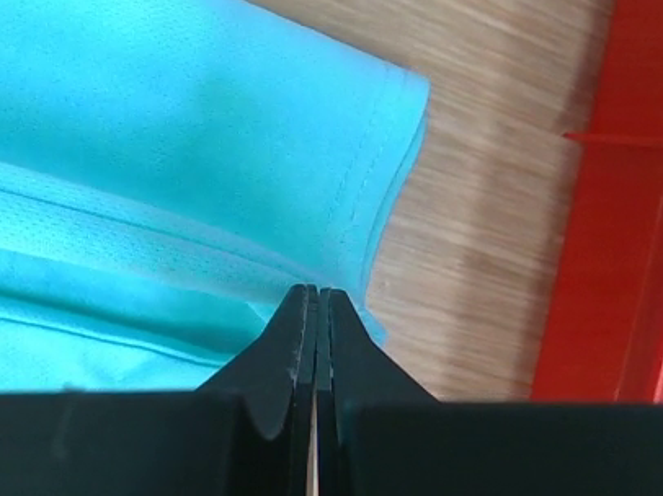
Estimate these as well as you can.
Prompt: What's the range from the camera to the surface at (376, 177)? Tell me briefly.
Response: It's about 19.2 centimeters away.

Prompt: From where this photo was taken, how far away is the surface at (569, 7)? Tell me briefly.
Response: Somewhere near 20.6 centimeters.

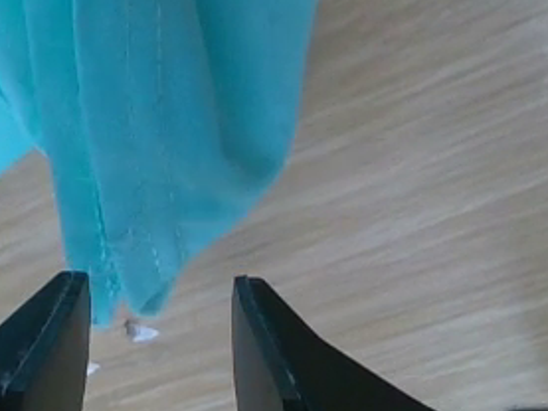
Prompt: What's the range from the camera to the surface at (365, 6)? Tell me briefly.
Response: It's about 17.5 centimeters away.

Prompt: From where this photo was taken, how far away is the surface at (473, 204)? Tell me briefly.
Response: Somewhere near 19.5 centimeters.

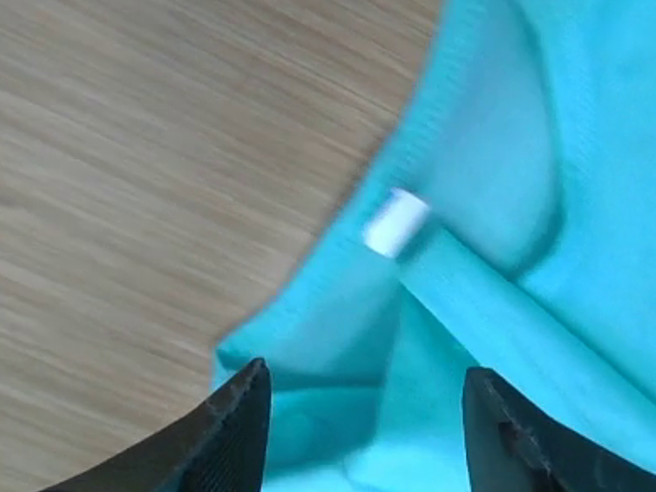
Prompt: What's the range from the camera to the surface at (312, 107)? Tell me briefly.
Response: It's about 23.5 centimeters away.

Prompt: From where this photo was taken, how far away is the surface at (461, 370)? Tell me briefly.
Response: Somewhere near 24.7 centimeters.

